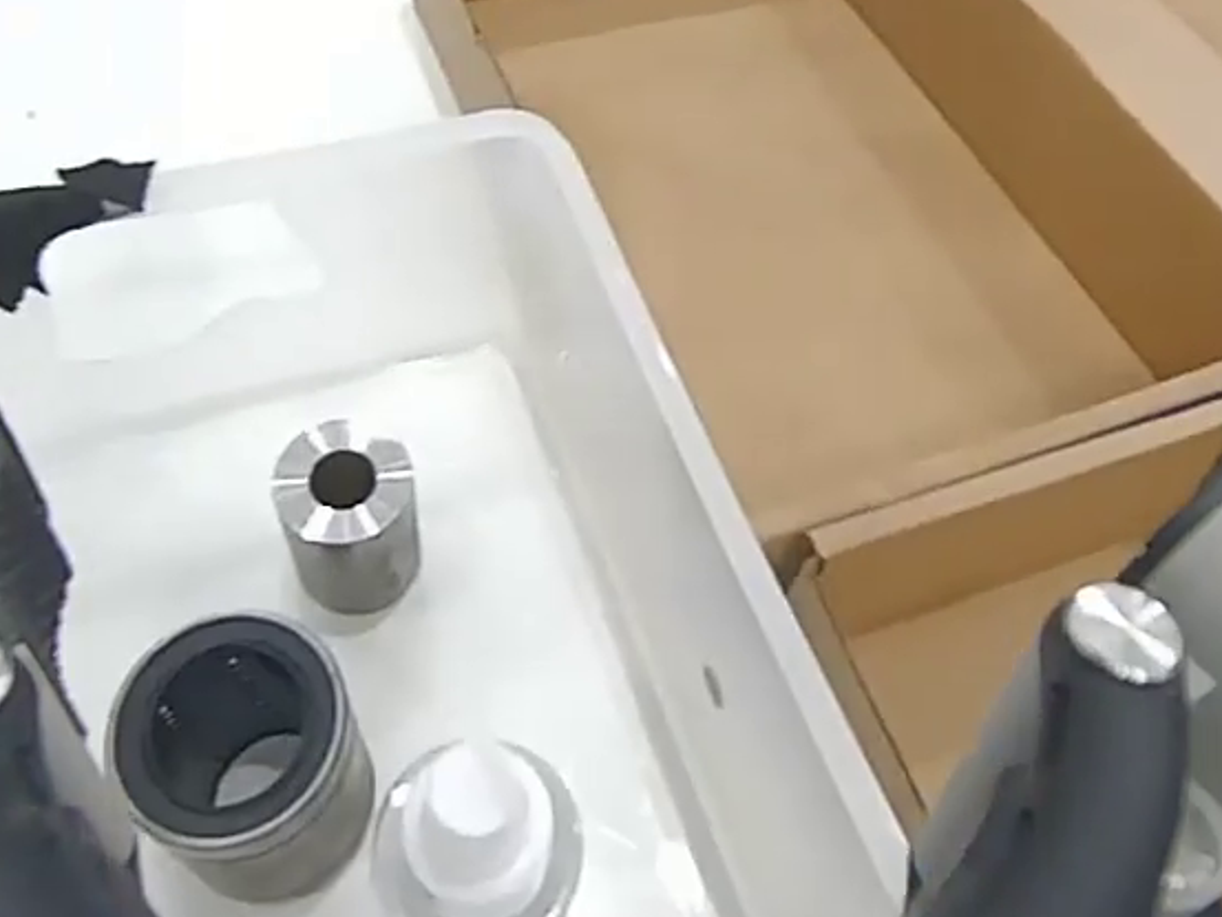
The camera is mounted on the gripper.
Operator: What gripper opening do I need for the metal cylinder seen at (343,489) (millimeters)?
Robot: 35 mm.
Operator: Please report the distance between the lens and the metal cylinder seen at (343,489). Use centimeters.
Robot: 29.4 cm.
